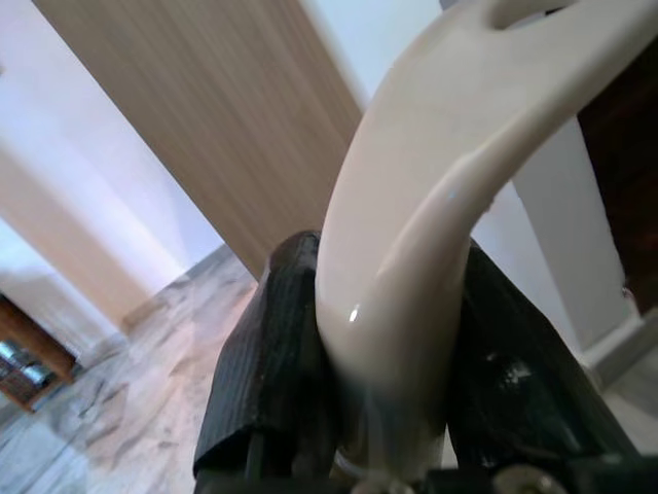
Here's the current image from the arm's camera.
1. What's the spatial distance between the spot at <182, 138> and the spot at <574, 193> (centimeters)?
approx. 75.3 cm
2. What's the spatial distance between the spot at <163, 136> and the spot at <148, 55> (centimeters)?
approx. 15.8 cm
3. What's the spatial distance between the spot at <579, 186> and the spot at <588, 324> (centimeters)?
approx. 27.7 cm
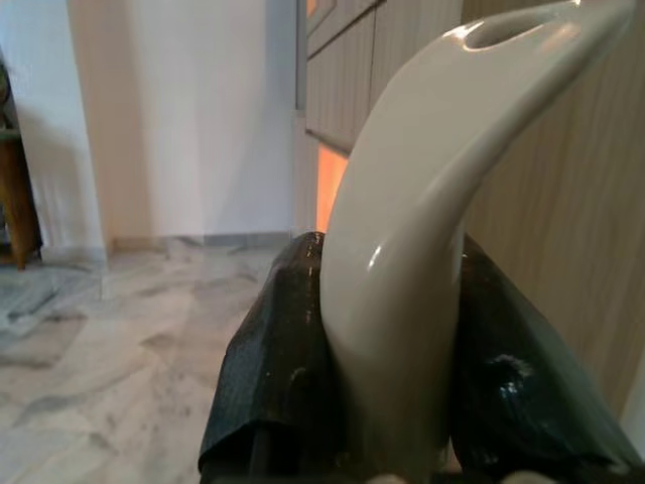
4. What's the spatial distance between the spot at <344, 383> and the spot at <365, 83> (centimeters)?
approx. 92.3 cm
5. What's the spatial distance between the spot at <351, 85> and the spot at <361, 331> (centimeters)?
approx. 104.5 cm
6. What's the spatial distance between the spot at <339, 326> and the spot at <495, 19> (centimeters)?
approx. 5.8 cm
